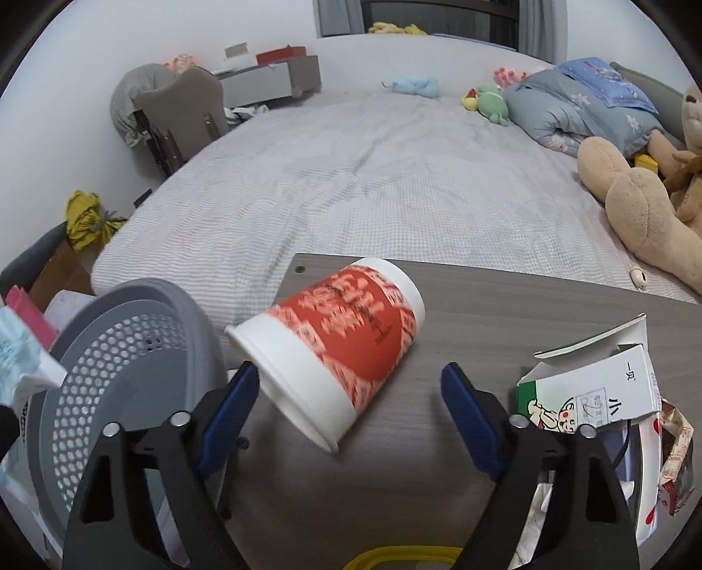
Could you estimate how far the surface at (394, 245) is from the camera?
36.2 cm
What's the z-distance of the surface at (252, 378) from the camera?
9.6 cm
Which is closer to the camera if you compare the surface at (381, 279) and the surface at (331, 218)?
the surface at (381, 279)
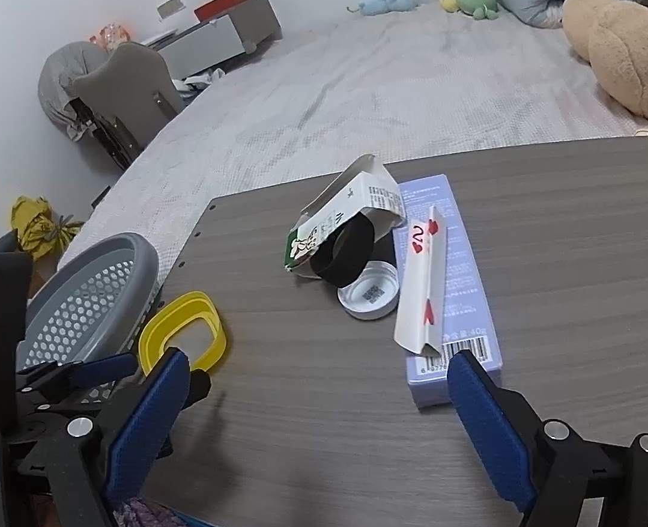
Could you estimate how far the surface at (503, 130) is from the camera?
47.8 cm
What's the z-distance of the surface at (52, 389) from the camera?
17.4 cm
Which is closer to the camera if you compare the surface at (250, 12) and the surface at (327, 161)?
the surface at (327, 161)
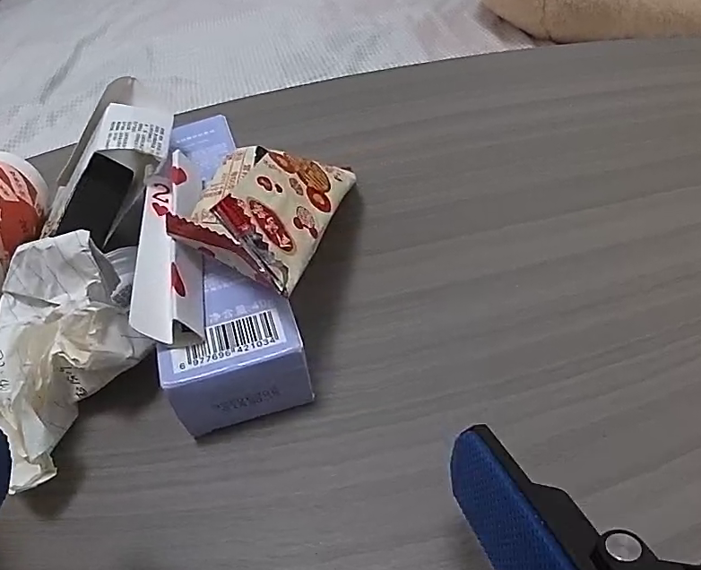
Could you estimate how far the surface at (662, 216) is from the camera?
22.3 cm
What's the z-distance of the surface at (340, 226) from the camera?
23.8 cm
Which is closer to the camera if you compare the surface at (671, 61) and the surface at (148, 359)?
the surface at (148, 359)
